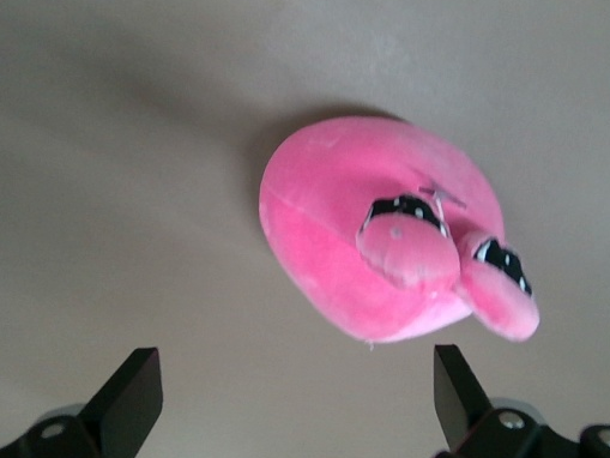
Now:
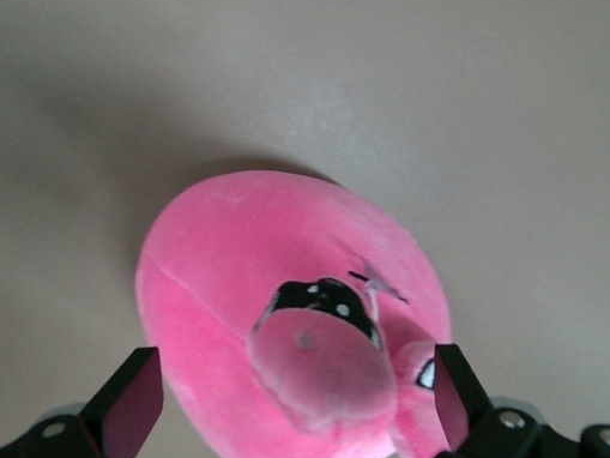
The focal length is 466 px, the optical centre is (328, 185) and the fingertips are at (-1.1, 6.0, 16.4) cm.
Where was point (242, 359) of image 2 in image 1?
[352, 253]
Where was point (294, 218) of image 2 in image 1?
[374, 153]
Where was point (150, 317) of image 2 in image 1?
[276, 235]
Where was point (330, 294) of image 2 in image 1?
[408, 203]
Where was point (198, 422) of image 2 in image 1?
[321, 303]
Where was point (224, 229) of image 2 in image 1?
[324, 166]
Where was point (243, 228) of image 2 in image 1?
[338, 164]
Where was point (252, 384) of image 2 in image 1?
[361, 269]
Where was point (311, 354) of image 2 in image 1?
[401, 241]
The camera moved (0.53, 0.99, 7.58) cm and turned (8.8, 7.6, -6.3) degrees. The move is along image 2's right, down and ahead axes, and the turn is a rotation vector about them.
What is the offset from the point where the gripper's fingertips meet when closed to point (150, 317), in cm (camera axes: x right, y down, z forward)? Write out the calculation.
Same point in image 1: (276, 235)
Lens distortion: small
Without the rotation = (276, 235) rotated by (-8.8, -7.6, 6.3) degrees = (200, 301)
Parallax in x = 200 - 150 = 50 px
Pixels from centre = 200 - 328 = -128 px
Depth = (focal length × move right - pixels from centre × move ahead) / parallax = (466 × 0.53 - (-128) × 7.58) / 50 = (246.98 - (-970.24)) / 50 = 1217.22 / 50 = 24.3 cm
Right of the camera = (x - centre x) × depth / focal length = (150 - 328) × 24.3 / 466 = -9.3 cm
Down from the camera = (y - centre y) × depth / focal length = (317 - 185) × 24.3 / 466 = 6.9 cm
From the fingertips = (right, down, depth) - fingertips = (-9.3, 6.9, 24.3) - (-1.1, 6.0, 16.4) = (-8.2, 0.9, 7.9) cm
If I closed now, would that point be between the fingertips? no
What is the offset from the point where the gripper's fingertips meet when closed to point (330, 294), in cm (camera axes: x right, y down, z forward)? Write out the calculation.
Same point in image 1: (408, 203)
Lens distortion: small
Without the rotation = (408, 203) rotated by (-8.8, -7.6, 6.3) degrees = (340, 280)
Parallax in y = 280 - 294 = -14 px
Pixels from centre = 280 - 185 = 95 px
Depth = (focal length × move down - pixels from centre × move ahead) / parallax = (466 × 0.99 - 95 × 7.58) / (-14) = (461.34 - 720.1) / (-14) = -258.76 / (-14) = 18.5 cm
Right of the camera = (x - centre x) × depth / focal length = (330 - 328) × 18.5 / 466 = 0.1 cm
Down from the camera = (y - centre y) × depth / focal length = (294 - 185) × 18.5 / 466 = 4.3 cm
From the fingertips = (right, down, depth) - fingertips = (0.1, 4.3, 18.5) - (-1.1, 6.0, 16.4) = (1.2, -1.7, 2.1) cm
If I closed now, would that point be between the fingertips? no
